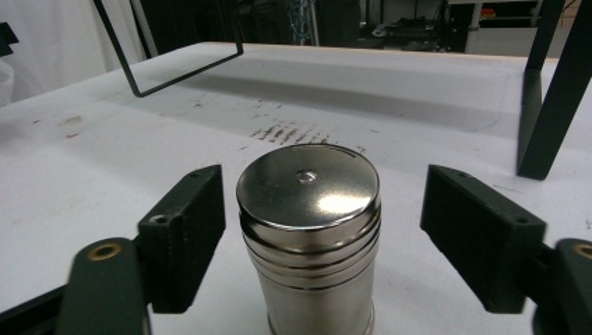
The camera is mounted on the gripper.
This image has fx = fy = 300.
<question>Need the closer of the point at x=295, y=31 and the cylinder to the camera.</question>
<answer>cylinder</answer>
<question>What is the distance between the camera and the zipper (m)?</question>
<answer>No zipper in view.</answer>
